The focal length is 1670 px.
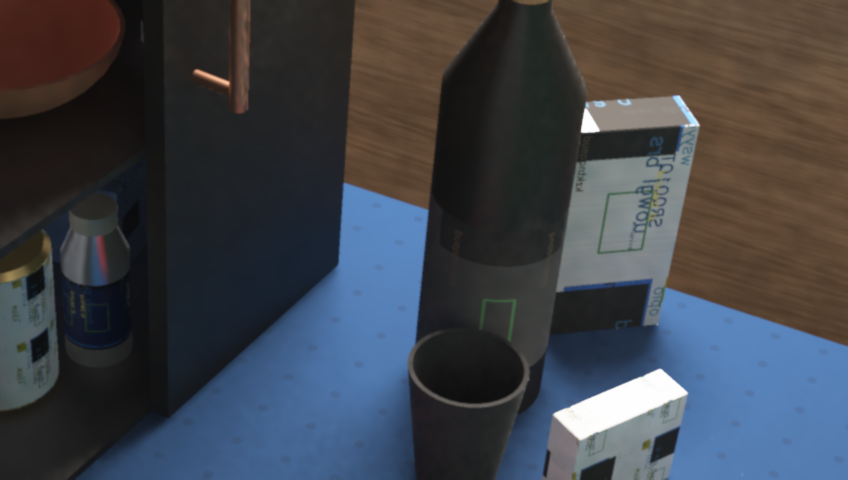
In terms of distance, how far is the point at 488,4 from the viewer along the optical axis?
1.498 meters

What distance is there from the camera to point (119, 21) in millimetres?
1001

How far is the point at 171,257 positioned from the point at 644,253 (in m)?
0.341

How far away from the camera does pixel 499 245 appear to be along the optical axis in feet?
3.345

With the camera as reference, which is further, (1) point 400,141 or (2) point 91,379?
(1) point 400,141

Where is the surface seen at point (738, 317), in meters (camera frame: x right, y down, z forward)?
(0.229, 0.056, 1.219)

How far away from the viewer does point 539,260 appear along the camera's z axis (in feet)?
3.401

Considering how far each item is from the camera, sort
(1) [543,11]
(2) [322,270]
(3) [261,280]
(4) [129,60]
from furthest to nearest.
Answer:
(2) [322,270] → (3) [261,280] → (4) [129,60] → (1) [543,11]

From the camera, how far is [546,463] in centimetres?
103.0

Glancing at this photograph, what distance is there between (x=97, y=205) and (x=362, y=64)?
22.46 inches

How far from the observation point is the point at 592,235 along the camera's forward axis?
1138 mm

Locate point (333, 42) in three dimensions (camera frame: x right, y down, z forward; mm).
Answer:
(-59, -129, 1093)

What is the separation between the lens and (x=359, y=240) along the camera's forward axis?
1.258m

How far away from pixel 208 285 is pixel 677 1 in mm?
552

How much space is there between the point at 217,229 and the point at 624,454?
0.947 ft

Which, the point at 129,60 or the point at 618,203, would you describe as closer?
the point at 129,60

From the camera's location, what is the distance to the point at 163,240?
99.7 centimetres
